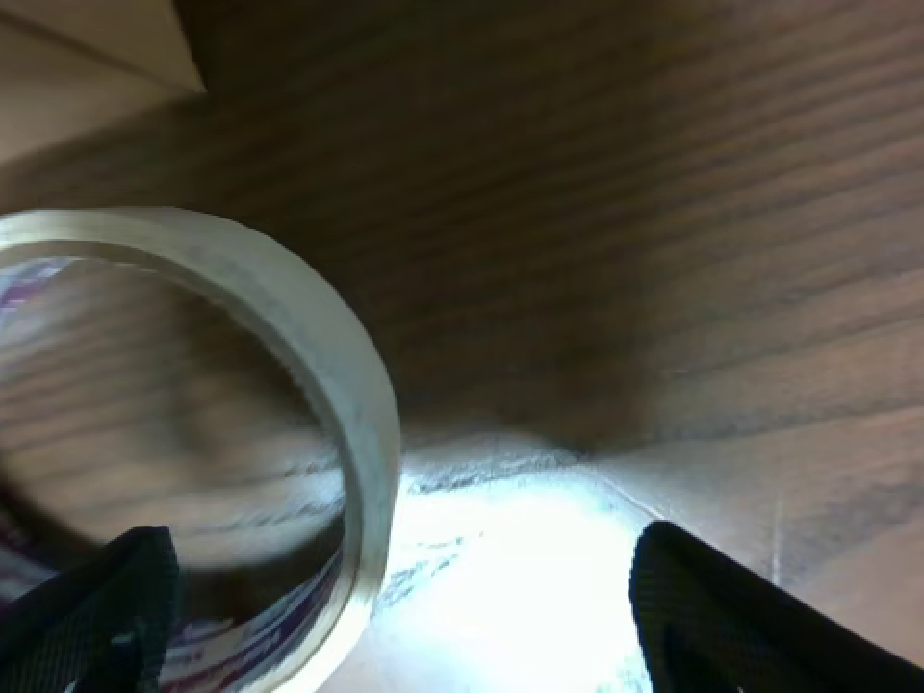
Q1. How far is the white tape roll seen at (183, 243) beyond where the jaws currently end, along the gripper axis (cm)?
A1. 1.3 cm

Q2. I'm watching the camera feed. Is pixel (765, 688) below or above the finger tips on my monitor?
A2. below

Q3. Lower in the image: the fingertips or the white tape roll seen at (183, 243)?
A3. the fingertips

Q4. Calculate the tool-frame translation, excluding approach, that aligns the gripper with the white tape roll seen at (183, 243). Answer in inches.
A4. left 1.2 in, then up 1.9 in

